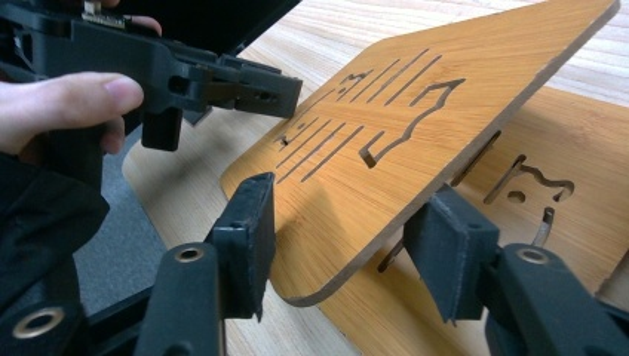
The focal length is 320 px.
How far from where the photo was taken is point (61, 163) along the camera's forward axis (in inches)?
6.22

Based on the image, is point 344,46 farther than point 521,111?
Yes

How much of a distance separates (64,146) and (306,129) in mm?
120

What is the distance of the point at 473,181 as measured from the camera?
0.452ft

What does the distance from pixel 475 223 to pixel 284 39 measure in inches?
9.68

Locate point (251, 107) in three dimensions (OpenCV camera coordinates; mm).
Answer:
(-35, -39, 180)

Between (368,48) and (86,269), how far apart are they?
1.278 m

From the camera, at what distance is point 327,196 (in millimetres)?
122

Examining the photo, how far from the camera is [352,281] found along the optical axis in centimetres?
13.4

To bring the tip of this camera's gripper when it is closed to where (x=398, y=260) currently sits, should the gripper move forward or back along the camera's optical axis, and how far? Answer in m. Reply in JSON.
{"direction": "forward", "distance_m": 0.019}

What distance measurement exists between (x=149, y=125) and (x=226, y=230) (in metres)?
0.129

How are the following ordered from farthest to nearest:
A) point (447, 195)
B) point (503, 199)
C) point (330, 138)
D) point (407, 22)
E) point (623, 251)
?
point (407, 22) > point (330, 138) > point (503, 199) > point (623, 251) > point (447, 195)

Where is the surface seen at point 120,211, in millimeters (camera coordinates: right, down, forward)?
(-724, 127, 1204)

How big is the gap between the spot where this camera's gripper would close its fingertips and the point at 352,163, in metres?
0.019

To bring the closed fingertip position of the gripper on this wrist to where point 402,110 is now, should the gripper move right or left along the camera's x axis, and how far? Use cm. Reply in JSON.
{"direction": "right", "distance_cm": 2.3}

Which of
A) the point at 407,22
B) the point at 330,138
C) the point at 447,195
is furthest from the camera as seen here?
the point at 407,22

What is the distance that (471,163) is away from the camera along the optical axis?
0.467ft

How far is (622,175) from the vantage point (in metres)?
0.119

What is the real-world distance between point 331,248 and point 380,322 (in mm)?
43

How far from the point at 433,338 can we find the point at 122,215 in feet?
4.311

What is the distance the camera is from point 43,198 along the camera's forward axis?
137 millimetres

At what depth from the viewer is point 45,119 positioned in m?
0.122

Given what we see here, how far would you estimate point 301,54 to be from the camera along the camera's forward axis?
0.249m

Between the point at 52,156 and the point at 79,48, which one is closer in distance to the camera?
the point at 79,48

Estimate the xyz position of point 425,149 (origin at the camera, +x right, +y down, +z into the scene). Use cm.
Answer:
(3.1, -0.8, 9.0)

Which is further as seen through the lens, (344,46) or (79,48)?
(344,46)

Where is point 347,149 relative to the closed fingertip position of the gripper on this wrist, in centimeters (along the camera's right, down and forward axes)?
(0.6, -1.9, 2.3)
